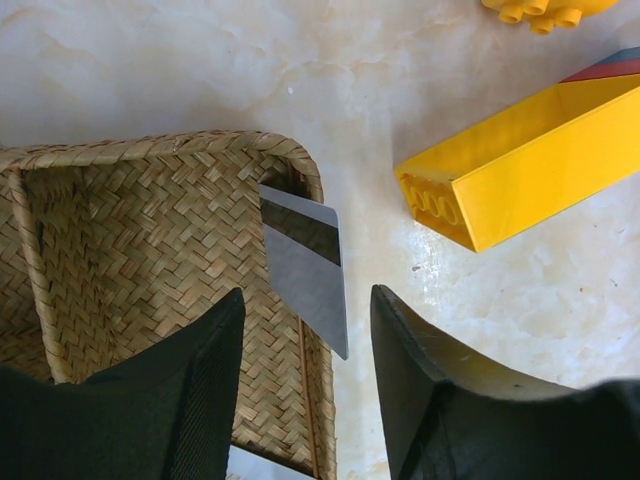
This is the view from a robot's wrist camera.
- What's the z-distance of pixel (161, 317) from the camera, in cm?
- around 22.1 cm
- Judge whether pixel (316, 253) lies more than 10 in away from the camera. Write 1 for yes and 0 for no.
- 0
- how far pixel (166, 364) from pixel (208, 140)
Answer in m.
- around 0.086 m
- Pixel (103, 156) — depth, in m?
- around 0.140 m
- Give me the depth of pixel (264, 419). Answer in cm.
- around 24.7 cm
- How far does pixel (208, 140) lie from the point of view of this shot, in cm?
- around 14.5 cm
